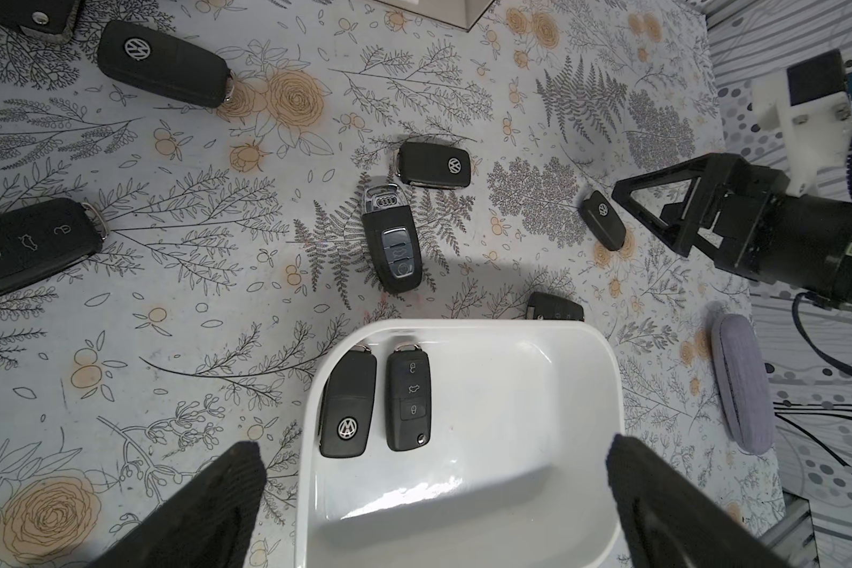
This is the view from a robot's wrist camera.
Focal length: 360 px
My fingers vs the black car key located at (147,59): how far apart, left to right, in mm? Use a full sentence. Seen from the wrist camera, the black car key located at (147,59) is offset from the fingertips by 169 millimetres left.
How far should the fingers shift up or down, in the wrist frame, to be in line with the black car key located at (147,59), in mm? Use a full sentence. In the eye-in-hand camera, the up/down gap between the gripper's aim and the black car key located at (147,59) is 86 millimetres up.
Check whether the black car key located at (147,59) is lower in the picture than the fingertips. No.
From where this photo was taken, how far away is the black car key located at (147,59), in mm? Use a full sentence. The black car key located at (147,59) appears at a camera distance of 215 millimetres.
